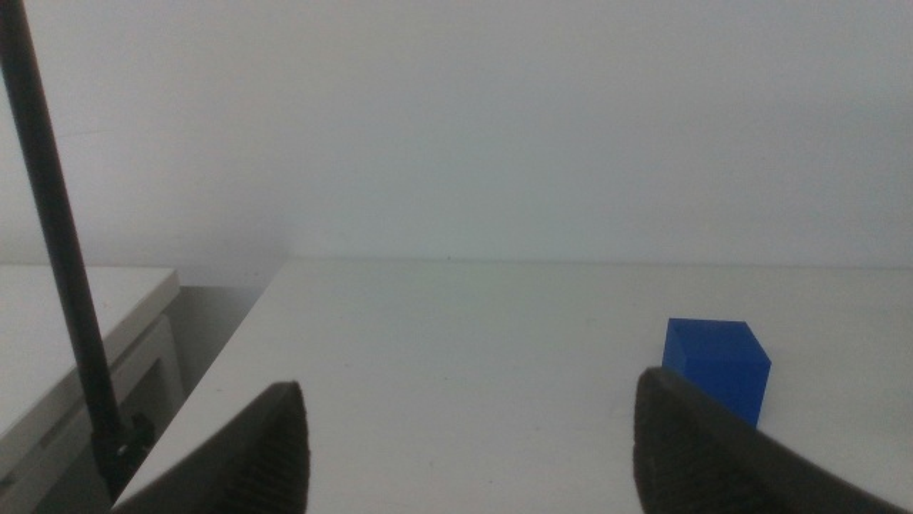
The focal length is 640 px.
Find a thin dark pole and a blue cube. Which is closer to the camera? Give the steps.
Thin dark pole: pixel (57, 243), depth: about 43.7 cm
Blue cube: pixel (716, 370), depth: about 39.0 cm
Comparison: 39.0 < 43.7
Answer: blue cube
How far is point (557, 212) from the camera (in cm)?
64.3
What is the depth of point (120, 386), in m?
0.58
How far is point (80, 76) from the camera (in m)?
0.62
